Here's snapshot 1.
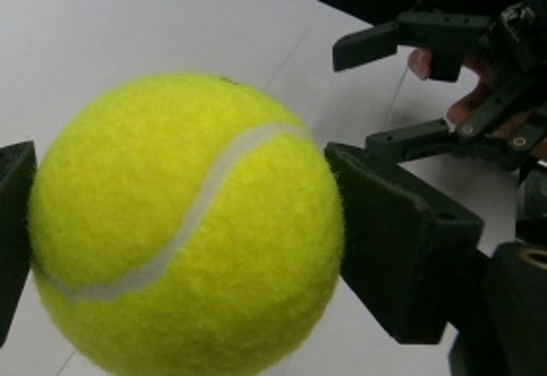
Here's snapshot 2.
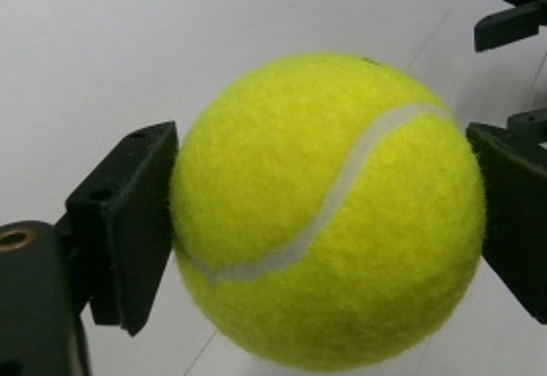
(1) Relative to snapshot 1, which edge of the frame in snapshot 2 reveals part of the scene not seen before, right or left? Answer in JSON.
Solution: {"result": "left"}
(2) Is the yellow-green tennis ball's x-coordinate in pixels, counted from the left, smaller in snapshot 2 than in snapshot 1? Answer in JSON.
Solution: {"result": "no"}
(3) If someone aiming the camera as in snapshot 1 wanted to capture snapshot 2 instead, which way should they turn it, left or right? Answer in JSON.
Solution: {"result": "left"}
